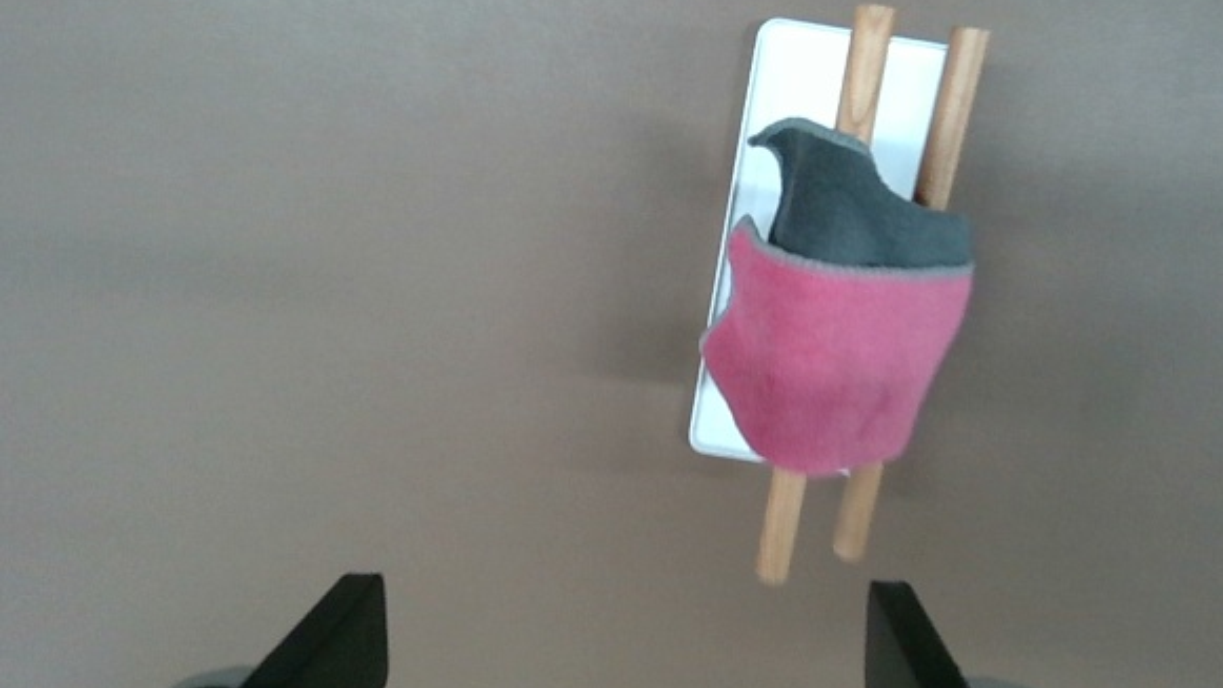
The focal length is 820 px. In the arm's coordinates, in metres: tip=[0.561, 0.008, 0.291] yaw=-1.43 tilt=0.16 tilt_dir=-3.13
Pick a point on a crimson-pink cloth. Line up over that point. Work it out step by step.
Crimson-pink cloth: pixel (821, 352)
Going straight down, the gripper lands at: (672, 297)
Gap right in the picture: about 0.064 m
Gap up in the picture: about 0.007 m (measured parallel to the ground, though from here the point appears below the landing spot)
Picture right, in the arm's axes = (cos(yaw), sin(yaw)) = (cos(-1.43), sin(-1.43)) = (0.140, -0.990)
Picture up, in the arm's axes = (-sin(yaw), cos(yaw)) = (0.990, 0.140)
Move = gap right * picture right + gap up * picture up = 0.064 * (0.140, -0.990) + 0.007 * (0.990, 0.140) = (0.016, -0.062) m
Target = tip + move = (0.561, 0.008) + (0.016, -0.062) = (0.577, -0.054) m
Length of the move = sqrt(0.016^2 + (-0.062)^2) = 0.064 m
Lined up before the move (within 0.02 m)? 0.064 >= 0.02, so no
